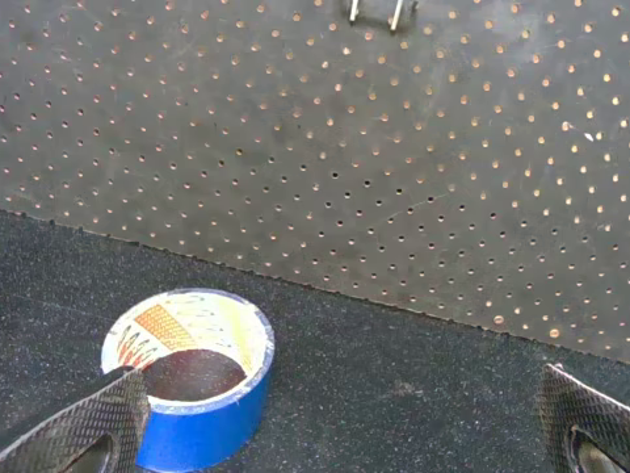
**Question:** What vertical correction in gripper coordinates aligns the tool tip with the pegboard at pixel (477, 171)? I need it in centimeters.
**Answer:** 3.6 cm down

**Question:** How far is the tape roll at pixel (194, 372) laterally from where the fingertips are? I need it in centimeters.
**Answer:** 9.8 cm to the left

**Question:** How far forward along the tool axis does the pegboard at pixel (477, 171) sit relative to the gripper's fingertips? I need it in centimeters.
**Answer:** ~24.4 cm

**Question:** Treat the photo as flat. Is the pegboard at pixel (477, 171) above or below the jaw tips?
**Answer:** above

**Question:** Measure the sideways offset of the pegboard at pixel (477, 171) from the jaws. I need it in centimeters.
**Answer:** 9.8 cm to the right

